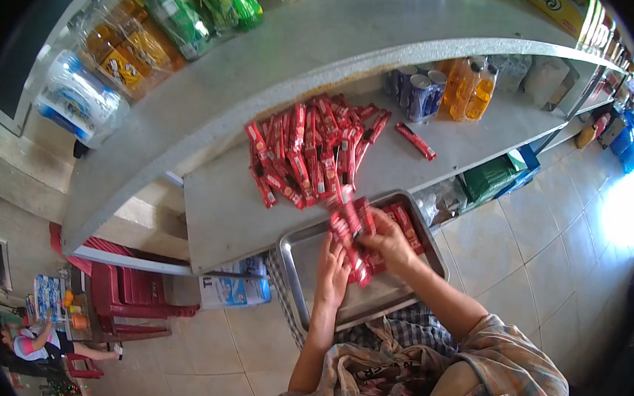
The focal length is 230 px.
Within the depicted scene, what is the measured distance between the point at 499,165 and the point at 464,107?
34.2cm

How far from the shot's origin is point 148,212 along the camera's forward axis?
28.56 inches

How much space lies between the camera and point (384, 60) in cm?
17.4

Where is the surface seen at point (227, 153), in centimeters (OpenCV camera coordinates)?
(-28.3, -14.7, 68.3)

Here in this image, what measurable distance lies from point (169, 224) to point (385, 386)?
40.16 inches

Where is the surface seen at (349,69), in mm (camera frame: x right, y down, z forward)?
(28, -113, 177)

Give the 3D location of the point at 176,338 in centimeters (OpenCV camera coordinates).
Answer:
(-90.0, 86.4, 103.8)

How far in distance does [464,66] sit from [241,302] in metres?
1.12

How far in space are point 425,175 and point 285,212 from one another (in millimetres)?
371

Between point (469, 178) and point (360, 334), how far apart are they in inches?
29.61

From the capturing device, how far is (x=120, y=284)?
64.1cm

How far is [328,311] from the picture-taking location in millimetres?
391

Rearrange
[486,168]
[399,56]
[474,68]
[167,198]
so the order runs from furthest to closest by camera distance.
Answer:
[167,198] > [486,168] > [474,68] > [399,56]

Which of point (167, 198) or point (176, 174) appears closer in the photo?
point (176, 174)

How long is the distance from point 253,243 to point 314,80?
47.9cm

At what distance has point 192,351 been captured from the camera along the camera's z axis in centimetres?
98.5

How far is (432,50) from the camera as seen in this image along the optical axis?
16.9 centimetres

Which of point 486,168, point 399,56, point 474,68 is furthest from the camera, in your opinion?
point 486,168

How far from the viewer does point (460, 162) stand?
0.52 metres

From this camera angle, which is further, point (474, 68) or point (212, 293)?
point (212, 293)

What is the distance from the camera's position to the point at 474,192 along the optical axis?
0.78m

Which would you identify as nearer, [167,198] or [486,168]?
[486,168]

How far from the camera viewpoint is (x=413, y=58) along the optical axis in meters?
0.17
